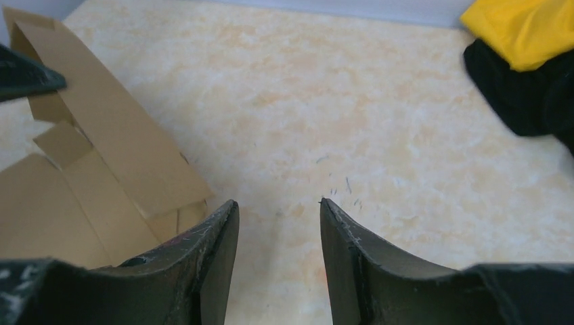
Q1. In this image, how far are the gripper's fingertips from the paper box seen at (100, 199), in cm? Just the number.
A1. 38.6

